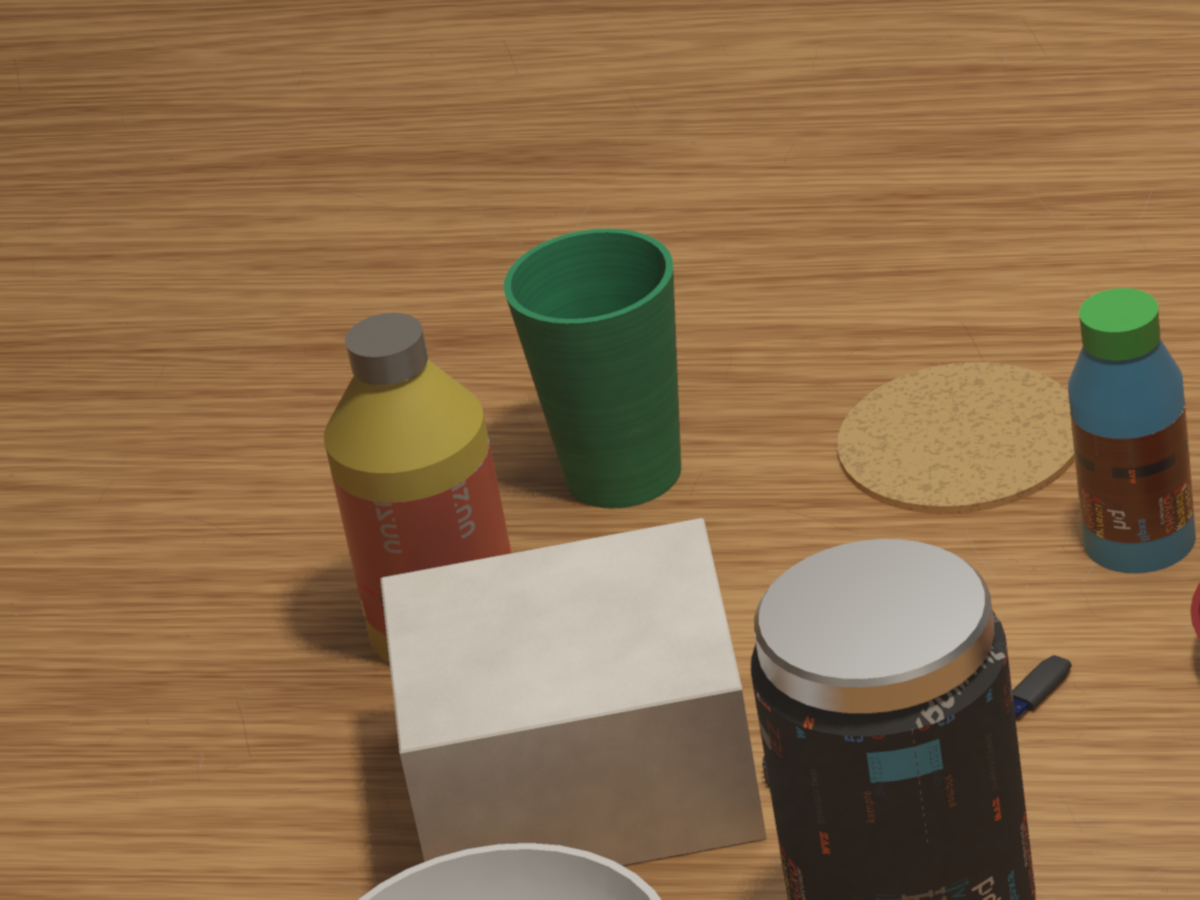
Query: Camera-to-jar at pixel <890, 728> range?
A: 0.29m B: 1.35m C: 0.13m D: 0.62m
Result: B
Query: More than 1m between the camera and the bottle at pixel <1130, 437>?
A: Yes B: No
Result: A
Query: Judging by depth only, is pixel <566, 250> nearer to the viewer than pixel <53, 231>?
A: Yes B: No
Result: A
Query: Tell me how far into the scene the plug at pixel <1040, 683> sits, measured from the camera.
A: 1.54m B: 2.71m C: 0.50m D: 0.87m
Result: A
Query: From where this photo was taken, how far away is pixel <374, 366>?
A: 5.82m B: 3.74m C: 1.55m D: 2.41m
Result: C
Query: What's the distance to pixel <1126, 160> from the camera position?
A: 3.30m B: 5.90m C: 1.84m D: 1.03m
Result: C
